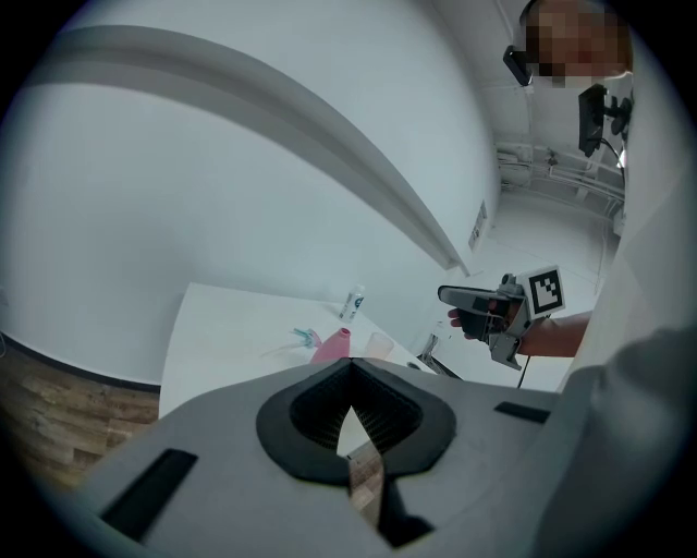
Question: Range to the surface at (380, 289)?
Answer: 1.148 m

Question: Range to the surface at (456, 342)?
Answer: 2.101 m

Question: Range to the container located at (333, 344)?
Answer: 0.330 m

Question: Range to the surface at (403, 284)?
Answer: 1.311 m

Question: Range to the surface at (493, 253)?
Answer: 1.969 m

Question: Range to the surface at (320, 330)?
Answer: 0.573 m

